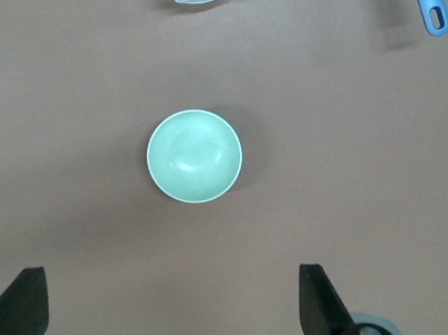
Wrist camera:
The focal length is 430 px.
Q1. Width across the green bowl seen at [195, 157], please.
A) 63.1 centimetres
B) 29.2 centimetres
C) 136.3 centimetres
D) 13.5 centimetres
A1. D) 13.5 centimetres

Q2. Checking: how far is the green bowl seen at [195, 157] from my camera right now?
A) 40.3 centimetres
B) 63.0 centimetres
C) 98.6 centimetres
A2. B) 63.0 centimetres

